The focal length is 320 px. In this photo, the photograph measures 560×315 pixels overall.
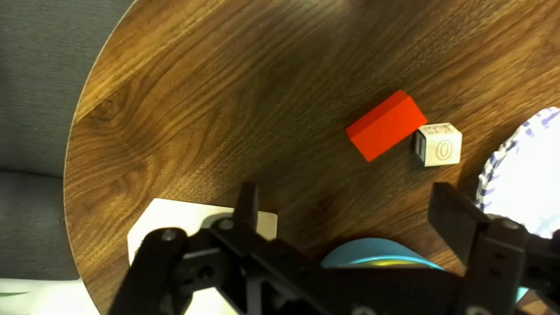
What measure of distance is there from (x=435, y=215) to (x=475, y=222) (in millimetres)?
32

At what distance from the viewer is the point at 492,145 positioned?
0.31 meters

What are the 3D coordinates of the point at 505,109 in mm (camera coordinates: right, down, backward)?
(205, -45, -294)

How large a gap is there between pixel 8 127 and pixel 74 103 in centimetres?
24.2

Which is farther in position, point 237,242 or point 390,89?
point 390,89

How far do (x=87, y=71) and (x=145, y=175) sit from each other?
0.79 metres

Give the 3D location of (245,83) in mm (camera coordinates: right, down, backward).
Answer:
(-33, -68, -291)

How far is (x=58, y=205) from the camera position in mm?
1014

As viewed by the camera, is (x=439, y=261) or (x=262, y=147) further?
(x=439, y=261)

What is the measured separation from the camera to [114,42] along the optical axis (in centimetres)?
27.8

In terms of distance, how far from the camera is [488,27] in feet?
0.87

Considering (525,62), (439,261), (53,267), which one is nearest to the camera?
(525,62)

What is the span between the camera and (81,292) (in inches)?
42.16

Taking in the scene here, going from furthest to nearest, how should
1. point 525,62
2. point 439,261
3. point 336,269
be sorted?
point 439,261 → point 525,62 → point 336,269

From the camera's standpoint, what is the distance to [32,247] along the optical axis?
1.01 meters

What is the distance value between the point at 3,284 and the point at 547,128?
56.46 inches

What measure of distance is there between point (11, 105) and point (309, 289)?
4.082 feet

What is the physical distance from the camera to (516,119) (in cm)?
29.8

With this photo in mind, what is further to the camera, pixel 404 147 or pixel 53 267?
pixel 53 267

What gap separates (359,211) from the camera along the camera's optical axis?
34.5cm

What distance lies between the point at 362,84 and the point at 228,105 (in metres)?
0.12

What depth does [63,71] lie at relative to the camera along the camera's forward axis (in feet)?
3.09

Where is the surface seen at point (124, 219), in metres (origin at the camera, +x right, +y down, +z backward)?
(-0.175, 0.068, -0.356)
